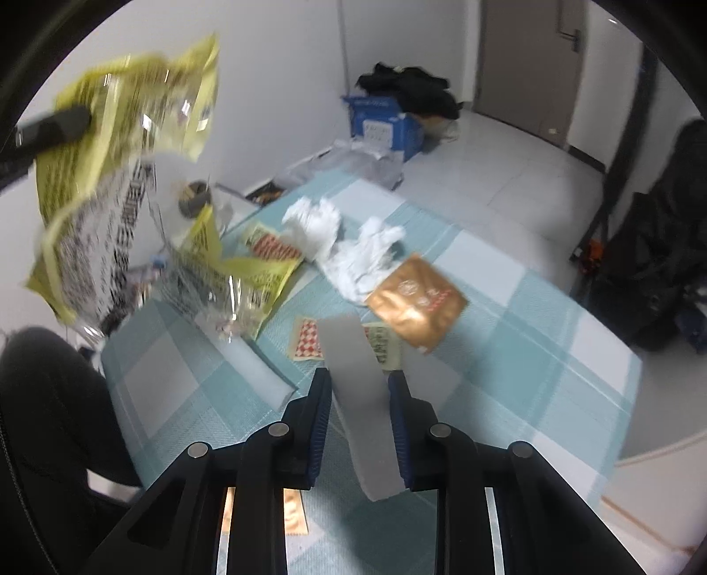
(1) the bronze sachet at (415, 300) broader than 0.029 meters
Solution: yep
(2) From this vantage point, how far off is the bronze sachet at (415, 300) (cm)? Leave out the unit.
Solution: 19.3
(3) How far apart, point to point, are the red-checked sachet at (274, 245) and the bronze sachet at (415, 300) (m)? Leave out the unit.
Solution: 0.141
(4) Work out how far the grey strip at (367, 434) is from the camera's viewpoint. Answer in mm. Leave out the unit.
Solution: 104
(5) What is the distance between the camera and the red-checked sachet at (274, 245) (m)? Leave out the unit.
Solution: 0.244
